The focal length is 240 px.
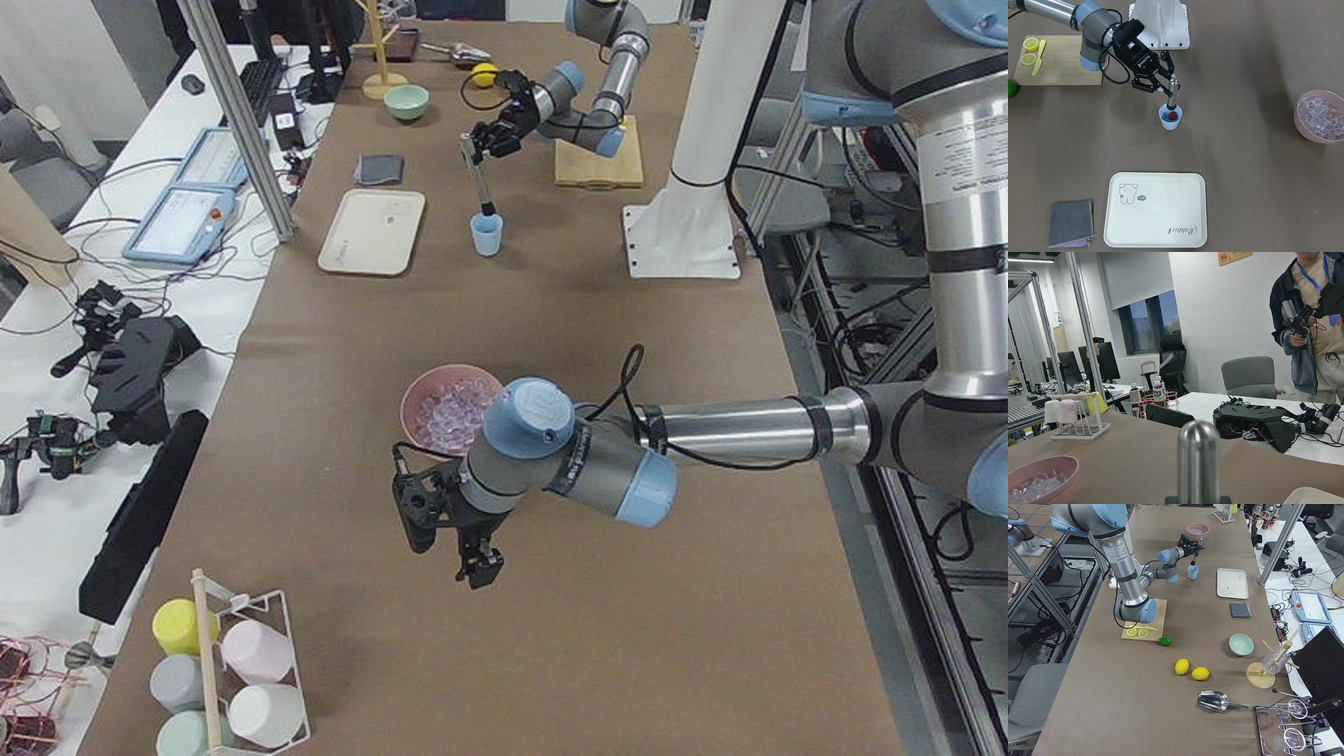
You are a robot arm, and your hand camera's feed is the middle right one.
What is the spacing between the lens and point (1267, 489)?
1.749 feet

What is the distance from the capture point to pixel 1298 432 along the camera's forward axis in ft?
2.953

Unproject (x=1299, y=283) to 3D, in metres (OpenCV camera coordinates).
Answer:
(0.655, -0.503, 1.296)

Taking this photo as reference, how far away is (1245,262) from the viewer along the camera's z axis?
7.952 feet

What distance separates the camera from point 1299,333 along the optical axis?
1161 millimetres

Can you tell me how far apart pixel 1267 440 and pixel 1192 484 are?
873 mm

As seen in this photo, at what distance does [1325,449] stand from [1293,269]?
0.970m

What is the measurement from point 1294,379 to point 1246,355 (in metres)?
1.187

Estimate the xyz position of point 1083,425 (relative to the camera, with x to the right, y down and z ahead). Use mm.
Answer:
(-433, 226, 1132)

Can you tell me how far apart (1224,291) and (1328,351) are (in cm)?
156.5

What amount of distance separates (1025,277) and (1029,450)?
121.5 cm

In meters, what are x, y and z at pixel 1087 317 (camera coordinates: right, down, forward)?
(-0.453, -0.303, 1.228)

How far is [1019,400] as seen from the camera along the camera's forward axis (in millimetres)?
2201

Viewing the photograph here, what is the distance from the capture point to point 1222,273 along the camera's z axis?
261.3cm

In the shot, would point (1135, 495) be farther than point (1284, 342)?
No

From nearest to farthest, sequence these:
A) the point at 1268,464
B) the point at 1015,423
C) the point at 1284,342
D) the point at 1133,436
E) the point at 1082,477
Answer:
the point at 1268,464 < the point at 1082,477 < the point at 1133,436 < the point at 1284,342 < the point at 1015,423

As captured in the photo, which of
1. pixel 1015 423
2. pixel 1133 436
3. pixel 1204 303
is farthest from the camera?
pixel 1204 303

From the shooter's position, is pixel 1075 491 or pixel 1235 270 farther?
pixel 1235 270

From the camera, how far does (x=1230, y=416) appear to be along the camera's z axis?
0.926 meters

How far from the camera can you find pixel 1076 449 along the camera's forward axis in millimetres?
899

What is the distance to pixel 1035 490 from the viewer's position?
55.5 cm

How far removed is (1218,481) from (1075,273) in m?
1.326

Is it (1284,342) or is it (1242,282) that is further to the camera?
(1242,282)
